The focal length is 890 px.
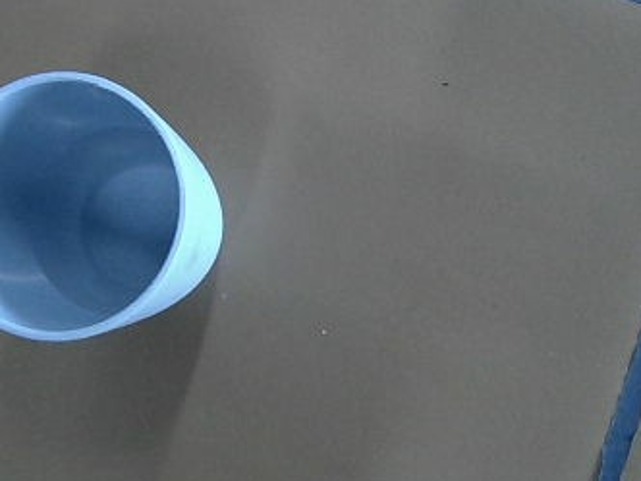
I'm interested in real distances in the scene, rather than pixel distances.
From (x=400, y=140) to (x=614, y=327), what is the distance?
4.40 inches

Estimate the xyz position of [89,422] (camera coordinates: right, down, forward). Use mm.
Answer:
(-93, 74, 366)

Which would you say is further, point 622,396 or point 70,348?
point 70,348

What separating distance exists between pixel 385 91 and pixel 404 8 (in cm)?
3.5

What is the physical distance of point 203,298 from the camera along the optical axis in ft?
1.193

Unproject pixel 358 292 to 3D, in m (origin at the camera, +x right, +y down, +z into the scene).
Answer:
(0.015, 0.021, 0.357)

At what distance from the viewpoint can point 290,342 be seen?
35.9cm

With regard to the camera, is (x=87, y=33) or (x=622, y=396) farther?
(x=87, y=33)

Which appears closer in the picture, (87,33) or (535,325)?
(535,325)

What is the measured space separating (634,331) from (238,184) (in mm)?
167

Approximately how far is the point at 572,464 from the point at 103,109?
0.220 m

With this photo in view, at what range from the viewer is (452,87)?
1.171ft

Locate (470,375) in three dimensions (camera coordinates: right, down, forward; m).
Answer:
(0.059, 0.053, 0.351)

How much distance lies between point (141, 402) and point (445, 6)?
0.202 m

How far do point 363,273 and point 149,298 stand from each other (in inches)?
4.59

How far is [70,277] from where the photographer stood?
34.1 centimetres

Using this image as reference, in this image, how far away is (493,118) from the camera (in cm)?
35.5

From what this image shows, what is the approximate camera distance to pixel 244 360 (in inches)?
14.19

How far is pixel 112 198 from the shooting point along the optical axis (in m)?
0.359

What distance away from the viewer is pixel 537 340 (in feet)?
1.145

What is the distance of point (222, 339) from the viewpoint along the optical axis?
36.2 cm
